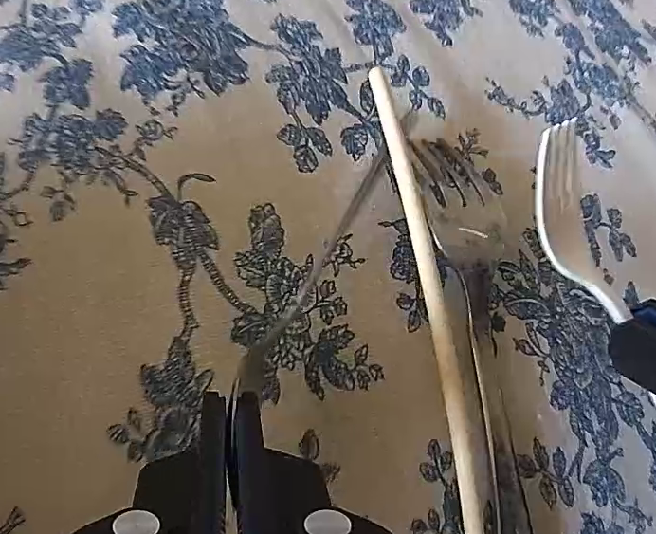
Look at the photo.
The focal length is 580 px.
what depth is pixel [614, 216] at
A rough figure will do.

about 21 cm

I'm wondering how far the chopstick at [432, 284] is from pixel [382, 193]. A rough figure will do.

about 4 cm

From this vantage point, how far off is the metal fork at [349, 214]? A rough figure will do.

about 18 cm

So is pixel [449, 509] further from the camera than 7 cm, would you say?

yep

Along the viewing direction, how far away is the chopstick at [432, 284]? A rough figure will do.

about 17 cm

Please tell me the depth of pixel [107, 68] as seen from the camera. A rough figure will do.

about 18 cm

